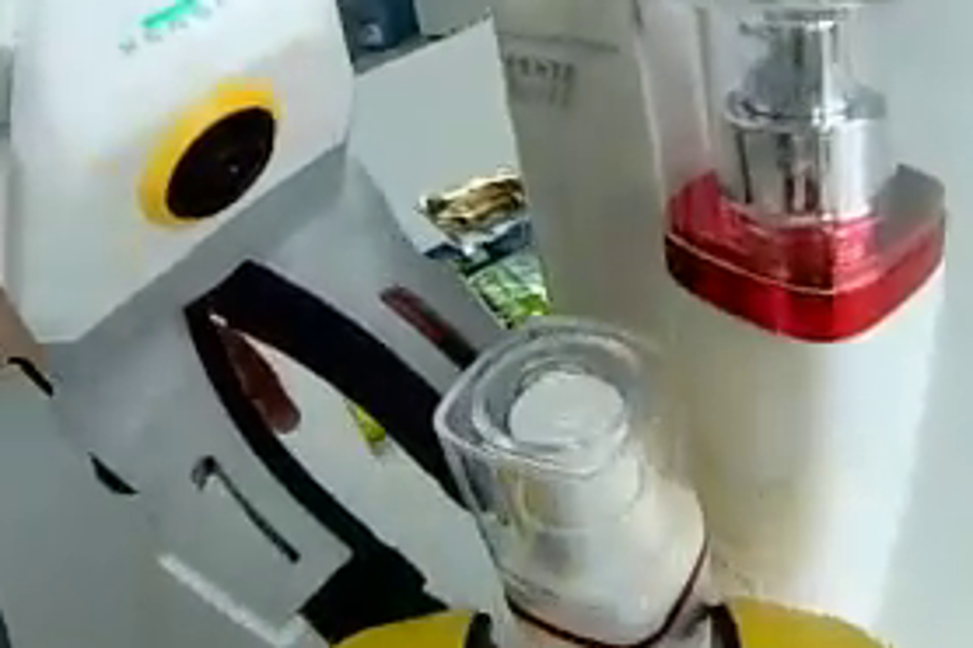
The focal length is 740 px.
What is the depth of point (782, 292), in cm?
9.8
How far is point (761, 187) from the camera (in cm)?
10.0
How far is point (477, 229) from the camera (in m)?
0.392
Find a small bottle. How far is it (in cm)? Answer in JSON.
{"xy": [558, 436], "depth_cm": 9.1}
